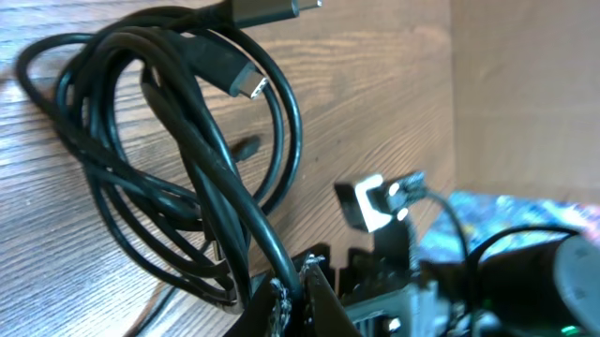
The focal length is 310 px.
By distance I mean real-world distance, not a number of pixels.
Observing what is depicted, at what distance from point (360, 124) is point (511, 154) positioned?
1.818ft

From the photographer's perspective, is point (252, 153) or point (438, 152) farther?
point (438, 152)

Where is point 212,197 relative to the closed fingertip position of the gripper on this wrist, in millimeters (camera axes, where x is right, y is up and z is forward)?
(-26, 25, -2)

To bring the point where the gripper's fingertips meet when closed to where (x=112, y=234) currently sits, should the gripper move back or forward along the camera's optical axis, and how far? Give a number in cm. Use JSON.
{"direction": "forward", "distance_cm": 8.9}

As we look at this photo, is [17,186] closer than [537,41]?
Yes

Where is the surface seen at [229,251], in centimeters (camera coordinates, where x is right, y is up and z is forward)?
(-2.3, -2.6, 9.7)

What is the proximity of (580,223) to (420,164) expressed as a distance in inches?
18.10

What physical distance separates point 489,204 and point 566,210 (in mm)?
164

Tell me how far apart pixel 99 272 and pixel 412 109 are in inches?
21.11

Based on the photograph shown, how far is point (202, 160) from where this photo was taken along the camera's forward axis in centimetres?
8.6

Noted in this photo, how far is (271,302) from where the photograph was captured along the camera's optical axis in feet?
0.217

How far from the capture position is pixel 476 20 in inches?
27.48

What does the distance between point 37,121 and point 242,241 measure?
0.146m

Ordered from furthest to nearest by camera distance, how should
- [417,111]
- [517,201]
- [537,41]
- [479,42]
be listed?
[517,201] → [479,42] → [537,41] → [417,111]

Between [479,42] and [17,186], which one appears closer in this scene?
[17,186]

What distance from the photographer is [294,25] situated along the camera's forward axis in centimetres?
31.0

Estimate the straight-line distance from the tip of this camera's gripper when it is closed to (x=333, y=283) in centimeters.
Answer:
18.8

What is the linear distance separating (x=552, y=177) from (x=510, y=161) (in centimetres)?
9.2

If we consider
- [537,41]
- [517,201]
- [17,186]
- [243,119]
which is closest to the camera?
[17,186]

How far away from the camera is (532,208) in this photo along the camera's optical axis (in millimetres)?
776

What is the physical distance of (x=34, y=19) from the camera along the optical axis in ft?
0.518

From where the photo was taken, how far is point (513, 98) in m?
0.712

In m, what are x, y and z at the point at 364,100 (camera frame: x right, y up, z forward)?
(0.089, 0.097, 0.430)

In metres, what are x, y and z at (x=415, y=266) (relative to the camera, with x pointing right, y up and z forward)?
(0.081, -0.069, 0.215)

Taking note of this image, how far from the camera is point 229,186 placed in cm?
8.5

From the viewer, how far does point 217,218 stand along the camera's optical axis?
0.094 metres

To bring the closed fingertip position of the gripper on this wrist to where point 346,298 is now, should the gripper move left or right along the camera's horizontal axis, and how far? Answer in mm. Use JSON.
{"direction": "right", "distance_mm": 26}
